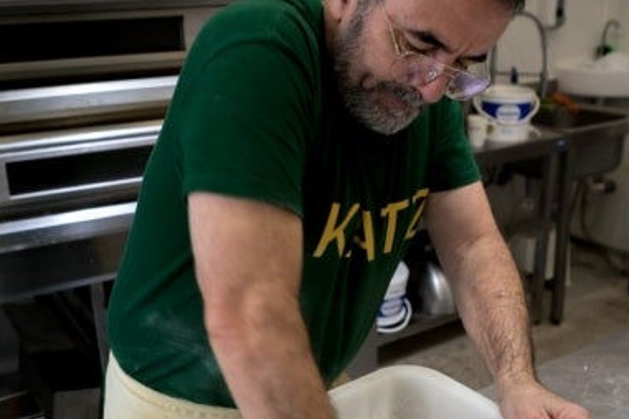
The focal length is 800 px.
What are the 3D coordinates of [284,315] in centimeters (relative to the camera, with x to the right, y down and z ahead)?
(-3, 11, 80)

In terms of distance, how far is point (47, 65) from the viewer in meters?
1.72

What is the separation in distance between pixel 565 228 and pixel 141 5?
209 cm

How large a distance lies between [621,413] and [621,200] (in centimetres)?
299

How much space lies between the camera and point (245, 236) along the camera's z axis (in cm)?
79

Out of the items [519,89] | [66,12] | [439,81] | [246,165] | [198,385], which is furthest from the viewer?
[519,89]

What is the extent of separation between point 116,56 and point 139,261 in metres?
0.84

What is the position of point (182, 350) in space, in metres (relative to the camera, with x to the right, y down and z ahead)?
(-0.18, 0.20, 1.11)

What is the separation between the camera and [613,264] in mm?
3979

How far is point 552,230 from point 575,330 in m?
0.49

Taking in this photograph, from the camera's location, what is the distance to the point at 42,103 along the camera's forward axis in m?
1.67

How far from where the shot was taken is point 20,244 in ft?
5.47

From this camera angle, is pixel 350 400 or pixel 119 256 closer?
pixel 350 400

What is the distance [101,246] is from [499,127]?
1.72 meters

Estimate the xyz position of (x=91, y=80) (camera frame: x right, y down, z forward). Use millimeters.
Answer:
(-482, -278, 1782)

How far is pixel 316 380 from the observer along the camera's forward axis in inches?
31.1

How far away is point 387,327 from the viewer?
2.84 metres

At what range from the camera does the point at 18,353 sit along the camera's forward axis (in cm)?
226

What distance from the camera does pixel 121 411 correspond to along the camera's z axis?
1236mm

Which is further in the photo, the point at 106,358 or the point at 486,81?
the point at 106,358

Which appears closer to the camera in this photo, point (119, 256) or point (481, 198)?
point (481, 198)

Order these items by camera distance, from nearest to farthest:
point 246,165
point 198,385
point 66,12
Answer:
point 246,165, point 198,385, point 66,12

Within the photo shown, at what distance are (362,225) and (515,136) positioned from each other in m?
2.08
